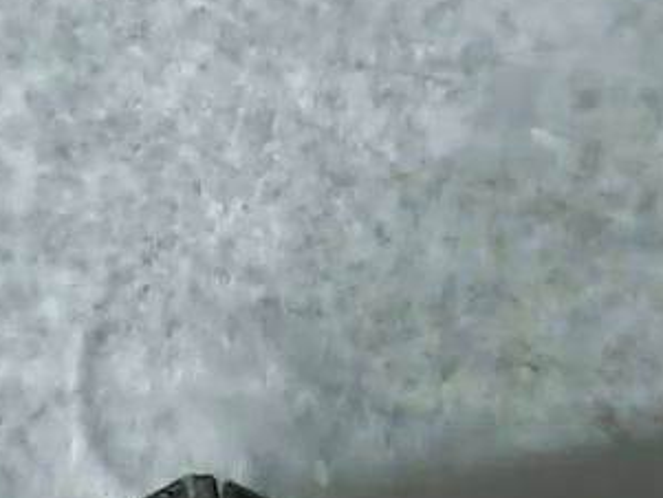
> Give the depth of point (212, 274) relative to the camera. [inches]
It's about 6.2 inches away.
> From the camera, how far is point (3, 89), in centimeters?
The camera is 15.3 centimeters from point (3, 89).
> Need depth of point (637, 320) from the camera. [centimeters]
Roughly 17.1 centimeters from the viewpoint.
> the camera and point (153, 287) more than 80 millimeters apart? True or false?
True.
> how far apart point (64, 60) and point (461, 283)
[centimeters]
Roughly 7.1 centimeters.
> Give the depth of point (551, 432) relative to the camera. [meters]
Depth: 0.168 meters.
